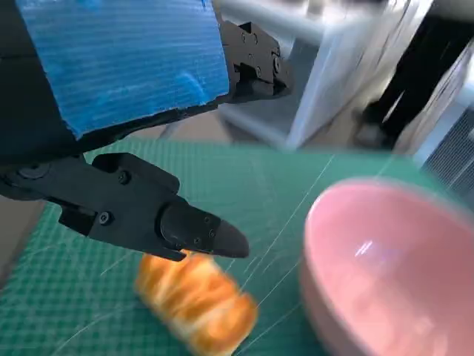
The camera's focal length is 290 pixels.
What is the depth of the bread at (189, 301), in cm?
24.2
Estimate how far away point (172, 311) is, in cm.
23.6
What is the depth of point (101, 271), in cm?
27.4
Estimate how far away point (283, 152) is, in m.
0.483
